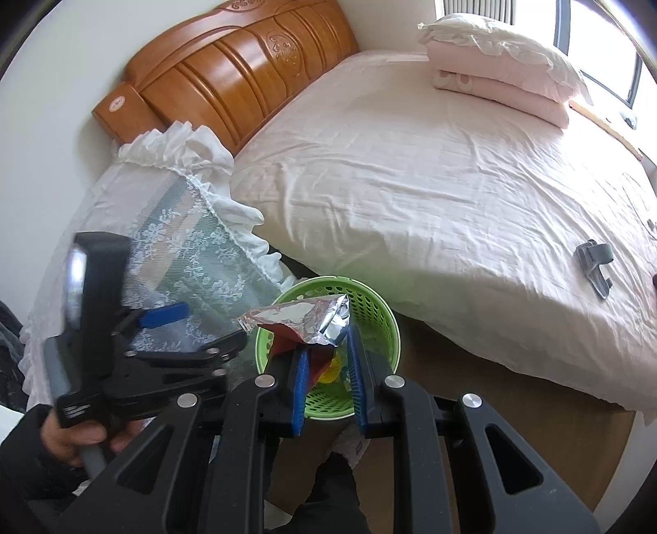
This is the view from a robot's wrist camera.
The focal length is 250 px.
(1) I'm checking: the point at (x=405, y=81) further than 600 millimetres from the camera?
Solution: yes
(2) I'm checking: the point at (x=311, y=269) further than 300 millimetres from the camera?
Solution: yes
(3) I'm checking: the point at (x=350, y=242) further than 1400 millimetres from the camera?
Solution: no
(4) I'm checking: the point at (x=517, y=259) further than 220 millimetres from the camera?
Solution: yes
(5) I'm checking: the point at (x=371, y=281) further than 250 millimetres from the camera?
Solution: yes
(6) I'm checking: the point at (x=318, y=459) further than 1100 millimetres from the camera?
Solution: no
